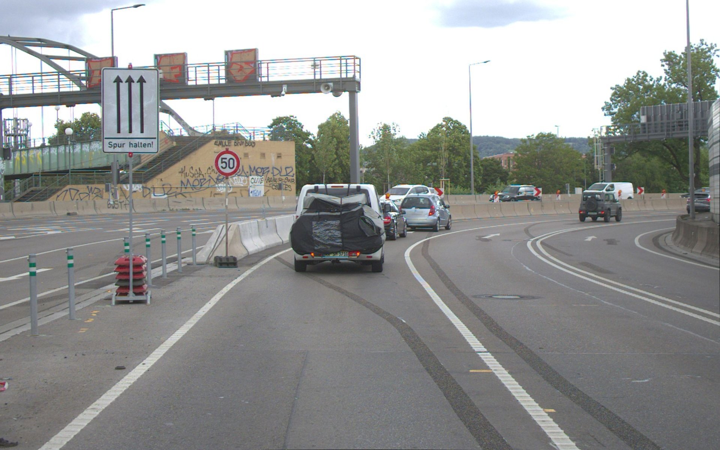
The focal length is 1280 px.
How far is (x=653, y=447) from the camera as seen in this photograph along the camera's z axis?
8465 mm

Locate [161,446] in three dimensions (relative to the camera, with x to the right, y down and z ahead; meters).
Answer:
(-1.24, 1.43, 8.17)

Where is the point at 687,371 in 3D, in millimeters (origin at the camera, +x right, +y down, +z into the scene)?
(3136, 1424, 12202)

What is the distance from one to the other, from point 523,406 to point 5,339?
7384 millimetres

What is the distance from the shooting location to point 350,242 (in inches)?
979

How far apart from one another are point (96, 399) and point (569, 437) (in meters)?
3.77

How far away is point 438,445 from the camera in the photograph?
27.5 ft

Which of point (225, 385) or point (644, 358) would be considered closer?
point (225, 385)

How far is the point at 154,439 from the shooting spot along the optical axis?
27.8 feet

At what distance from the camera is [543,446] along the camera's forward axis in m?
8.37

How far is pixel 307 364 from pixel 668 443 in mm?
4731

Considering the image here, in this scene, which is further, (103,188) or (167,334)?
(103,188)

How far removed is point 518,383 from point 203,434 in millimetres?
3616

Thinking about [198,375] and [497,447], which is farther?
[198,375]

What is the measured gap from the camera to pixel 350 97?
58123 mm

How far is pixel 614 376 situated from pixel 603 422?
2717 millimetres

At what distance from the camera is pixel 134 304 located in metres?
19.2

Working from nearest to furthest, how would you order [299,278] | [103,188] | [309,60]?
[299,278] < [309,60] < [103,188]

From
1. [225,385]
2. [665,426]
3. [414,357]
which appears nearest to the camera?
[665,426]

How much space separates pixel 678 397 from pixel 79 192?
70.4 m

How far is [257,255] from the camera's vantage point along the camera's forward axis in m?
33.6

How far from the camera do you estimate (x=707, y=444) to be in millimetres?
8438

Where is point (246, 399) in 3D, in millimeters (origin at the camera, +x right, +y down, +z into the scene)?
(-883, 1410, 10212)
